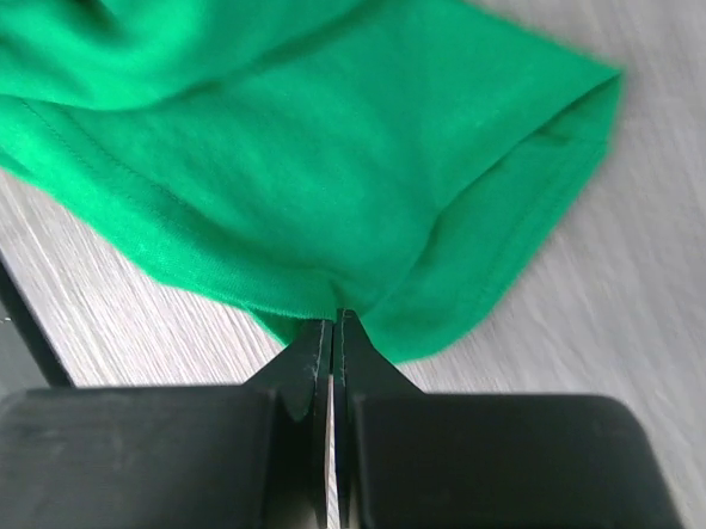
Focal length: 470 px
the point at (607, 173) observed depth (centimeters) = 16
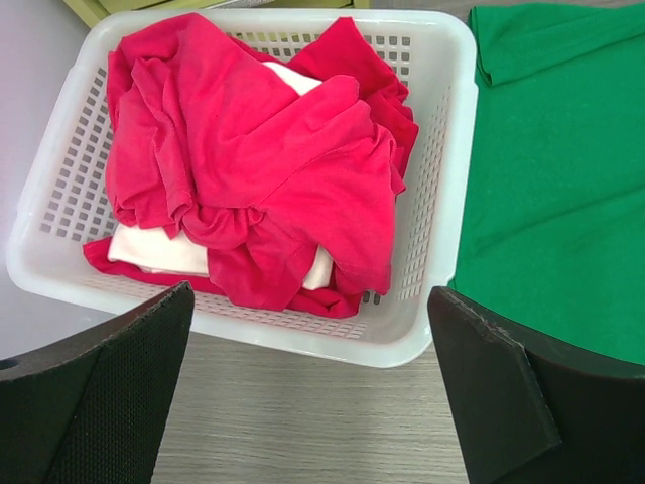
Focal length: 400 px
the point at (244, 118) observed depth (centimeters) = 30
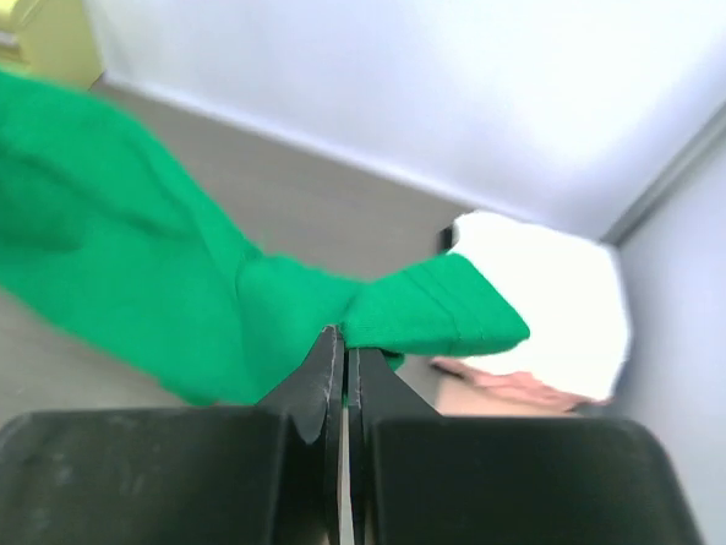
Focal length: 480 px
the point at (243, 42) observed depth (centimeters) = 73
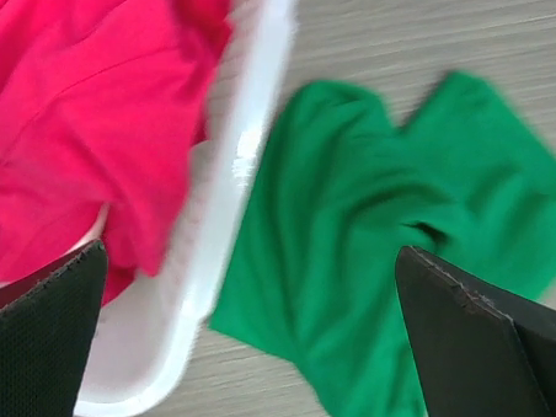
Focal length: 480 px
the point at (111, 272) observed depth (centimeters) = 28
